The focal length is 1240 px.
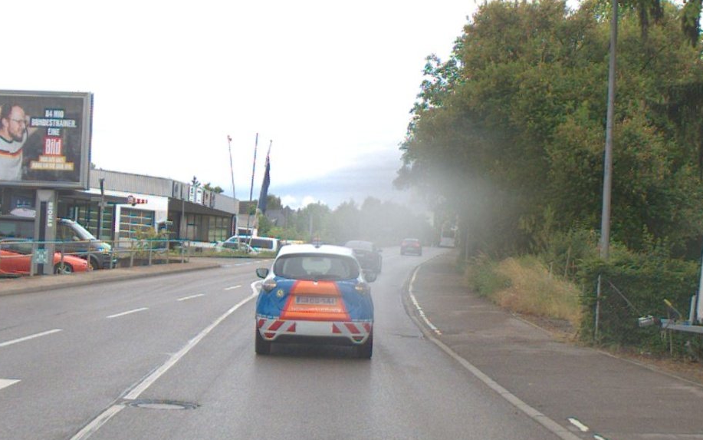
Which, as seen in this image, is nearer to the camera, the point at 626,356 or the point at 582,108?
the point at 626,356

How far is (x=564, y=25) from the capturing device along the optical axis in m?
43.3

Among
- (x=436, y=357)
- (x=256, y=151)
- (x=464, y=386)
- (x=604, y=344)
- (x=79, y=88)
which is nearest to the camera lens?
(x=464, y=386)

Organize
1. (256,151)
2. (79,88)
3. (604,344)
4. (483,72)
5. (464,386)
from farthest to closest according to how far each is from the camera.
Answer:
(256,151)
(483,72)
(79,88)
(604,344)
(464,386)

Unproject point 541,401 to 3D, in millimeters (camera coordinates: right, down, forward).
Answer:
(1961, 1785, 12821)

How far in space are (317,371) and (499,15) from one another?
32.6 m

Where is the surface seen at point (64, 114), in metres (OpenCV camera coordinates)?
(-8.81, -3.09, 37.77)

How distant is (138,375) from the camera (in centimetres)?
1396

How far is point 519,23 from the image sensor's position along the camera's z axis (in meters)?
45.5

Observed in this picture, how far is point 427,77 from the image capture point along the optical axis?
71.3 meters

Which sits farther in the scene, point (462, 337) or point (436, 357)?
point (462, 337)

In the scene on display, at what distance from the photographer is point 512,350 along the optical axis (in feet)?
62.6

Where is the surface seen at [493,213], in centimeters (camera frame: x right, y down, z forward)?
(474, -21, 4155)

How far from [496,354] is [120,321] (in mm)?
6993

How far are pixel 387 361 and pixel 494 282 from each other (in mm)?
18349

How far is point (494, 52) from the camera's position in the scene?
149 feet

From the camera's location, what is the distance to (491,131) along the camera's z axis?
44.7 m

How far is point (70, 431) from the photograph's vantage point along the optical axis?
31.6 ft

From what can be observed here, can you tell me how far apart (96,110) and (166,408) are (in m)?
28.2

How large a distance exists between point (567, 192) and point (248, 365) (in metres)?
26.8

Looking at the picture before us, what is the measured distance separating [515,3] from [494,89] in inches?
172

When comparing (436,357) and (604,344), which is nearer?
(436,357)

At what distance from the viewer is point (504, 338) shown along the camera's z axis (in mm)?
21765
